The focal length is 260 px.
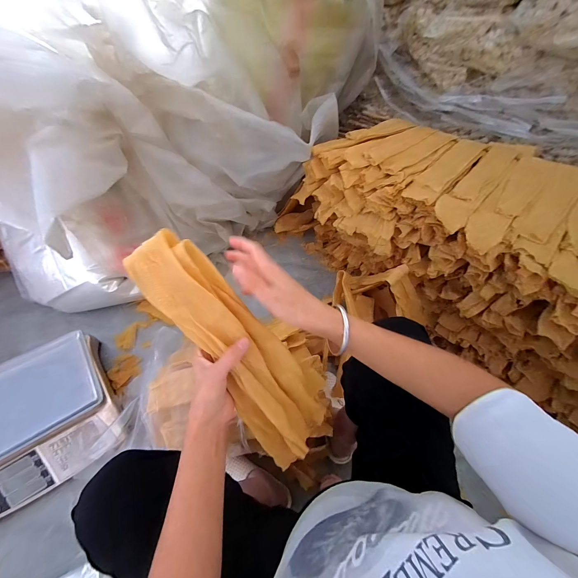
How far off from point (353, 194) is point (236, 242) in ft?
1.67

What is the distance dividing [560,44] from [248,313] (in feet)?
3.27

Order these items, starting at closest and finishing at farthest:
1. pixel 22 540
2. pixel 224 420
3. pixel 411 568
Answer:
pixel 411 568 → pixel 224 420 → pixel 22 540

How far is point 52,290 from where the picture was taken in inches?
30.33

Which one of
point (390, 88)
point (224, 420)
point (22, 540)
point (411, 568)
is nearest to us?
point (411, 568)

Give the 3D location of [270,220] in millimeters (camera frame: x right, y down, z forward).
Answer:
(-69, -258, 973)

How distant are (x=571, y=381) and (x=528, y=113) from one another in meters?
0.73

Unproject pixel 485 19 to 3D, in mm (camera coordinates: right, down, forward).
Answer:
(509, -698, 668)

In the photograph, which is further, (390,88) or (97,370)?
(390,88)

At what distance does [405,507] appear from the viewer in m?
0.27

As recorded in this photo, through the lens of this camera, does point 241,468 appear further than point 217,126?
No

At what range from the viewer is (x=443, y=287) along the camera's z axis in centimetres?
73.6

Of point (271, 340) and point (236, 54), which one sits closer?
point (271, 340)

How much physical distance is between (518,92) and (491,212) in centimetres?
43.5

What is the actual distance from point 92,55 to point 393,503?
1173 millimetres

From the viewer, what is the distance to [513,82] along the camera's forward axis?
0.72 meters

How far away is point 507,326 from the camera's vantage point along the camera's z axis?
0.62m

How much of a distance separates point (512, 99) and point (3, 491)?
1.65m

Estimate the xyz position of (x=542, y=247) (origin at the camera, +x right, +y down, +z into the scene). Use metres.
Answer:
(0.542, -0.089, 0.551)

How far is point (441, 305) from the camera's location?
785 mm

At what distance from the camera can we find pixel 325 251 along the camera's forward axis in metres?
1.03

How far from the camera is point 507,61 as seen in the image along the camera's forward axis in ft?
2.31

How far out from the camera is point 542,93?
0.71 meters
